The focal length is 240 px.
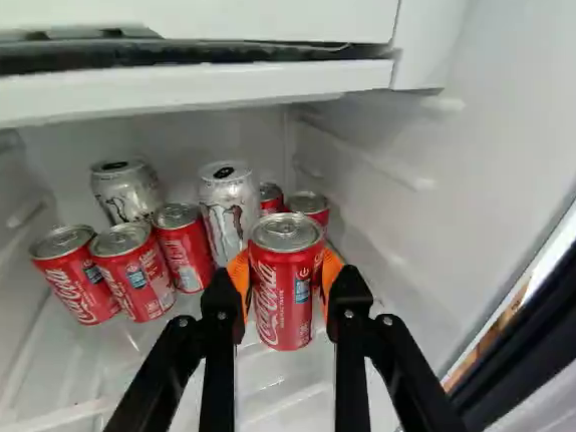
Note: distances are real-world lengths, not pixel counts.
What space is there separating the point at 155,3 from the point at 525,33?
0.178 metres

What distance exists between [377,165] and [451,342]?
0.174 metres

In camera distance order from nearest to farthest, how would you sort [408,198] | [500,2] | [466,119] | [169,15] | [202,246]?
[169,15]
[500,2]
[466,119]
[408,198]
[202,246]

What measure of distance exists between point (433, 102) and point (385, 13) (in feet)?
0.246

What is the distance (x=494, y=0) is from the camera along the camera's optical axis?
12.7 centimetres

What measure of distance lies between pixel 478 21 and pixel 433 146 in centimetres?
7.6

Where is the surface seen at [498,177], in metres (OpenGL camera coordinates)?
(0.131, 0.024, -0.149)

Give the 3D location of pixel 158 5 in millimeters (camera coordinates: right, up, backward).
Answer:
(-54, 88, -98)

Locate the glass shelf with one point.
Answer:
[87, 370]

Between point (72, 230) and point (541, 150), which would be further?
point (72, 230)

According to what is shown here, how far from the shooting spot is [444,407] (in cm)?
8.5

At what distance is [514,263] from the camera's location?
151 millimetres

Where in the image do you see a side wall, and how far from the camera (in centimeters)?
(516, 97), 13.0 centimeters

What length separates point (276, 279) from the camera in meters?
0.167

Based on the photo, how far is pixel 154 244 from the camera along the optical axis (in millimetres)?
251

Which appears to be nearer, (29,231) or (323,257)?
(323,257)

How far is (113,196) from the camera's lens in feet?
0.857

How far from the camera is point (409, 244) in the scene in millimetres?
229

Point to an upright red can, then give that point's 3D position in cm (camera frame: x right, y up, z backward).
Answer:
(286,293), at (-0.1, -5.6, -17.2)

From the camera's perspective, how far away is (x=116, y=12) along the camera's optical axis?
0.095 metres
